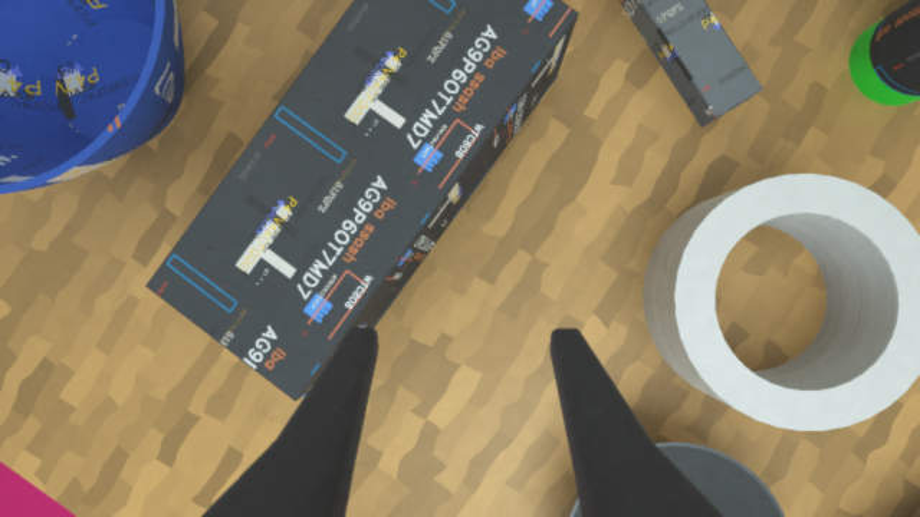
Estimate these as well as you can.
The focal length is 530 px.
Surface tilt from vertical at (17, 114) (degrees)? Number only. 29
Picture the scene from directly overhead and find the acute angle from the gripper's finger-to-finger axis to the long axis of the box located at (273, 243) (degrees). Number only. 54
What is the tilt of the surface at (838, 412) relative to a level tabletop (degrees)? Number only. 0
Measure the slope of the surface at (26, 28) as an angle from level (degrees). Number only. 61
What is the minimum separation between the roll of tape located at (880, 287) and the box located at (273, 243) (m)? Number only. 0.093
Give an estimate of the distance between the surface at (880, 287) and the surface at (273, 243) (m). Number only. 0.262
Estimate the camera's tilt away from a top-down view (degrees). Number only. 4
